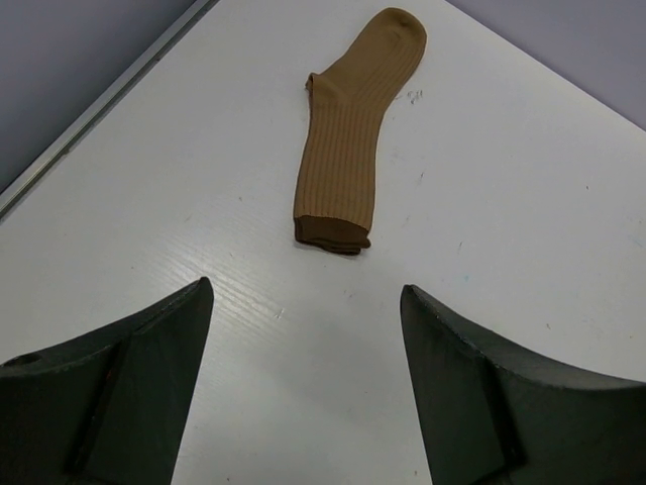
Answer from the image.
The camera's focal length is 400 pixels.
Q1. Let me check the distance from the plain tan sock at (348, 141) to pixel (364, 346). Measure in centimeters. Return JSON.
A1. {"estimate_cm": 21.0}

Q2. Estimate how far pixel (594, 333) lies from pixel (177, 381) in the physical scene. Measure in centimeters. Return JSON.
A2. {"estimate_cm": 46.4}

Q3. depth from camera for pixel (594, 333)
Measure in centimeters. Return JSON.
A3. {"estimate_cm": 42.6}

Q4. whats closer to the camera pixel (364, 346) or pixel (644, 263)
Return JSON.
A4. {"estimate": "pixel (364, 346)"}

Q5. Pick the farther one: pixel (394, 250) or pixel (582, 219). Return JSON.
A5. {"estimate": "pixel (582, 219)"}

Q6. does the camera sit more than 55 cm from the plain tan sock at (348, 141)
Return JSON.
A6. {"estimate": false}

